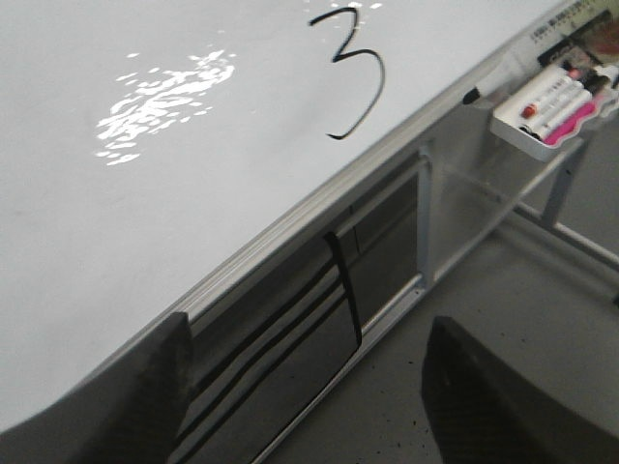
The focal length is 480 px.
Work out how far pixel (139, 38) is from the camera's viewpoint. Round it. Looks like 12in.
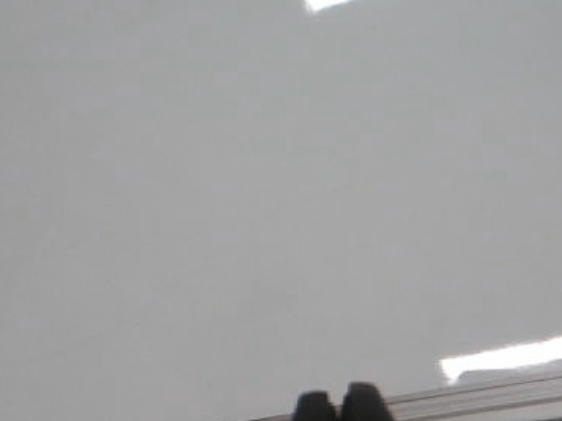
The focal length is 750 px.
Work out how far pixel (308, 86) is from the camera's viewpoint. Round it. Looks like 13in.
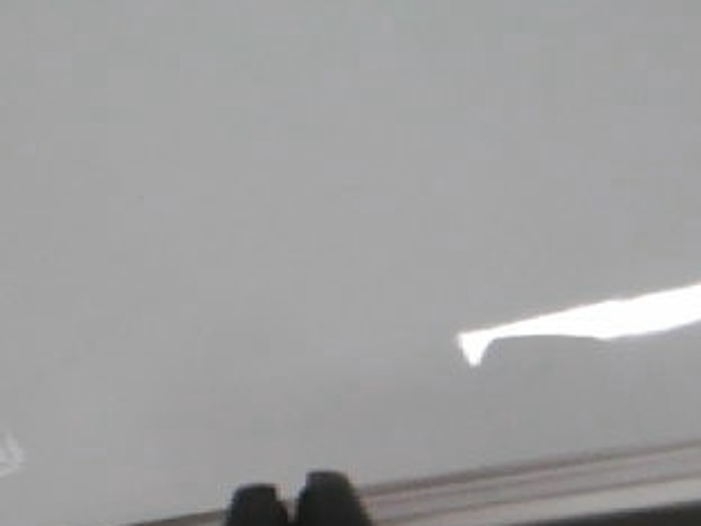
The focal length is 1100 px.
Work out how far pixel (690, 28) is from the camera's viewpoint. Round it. Looks like 12in.
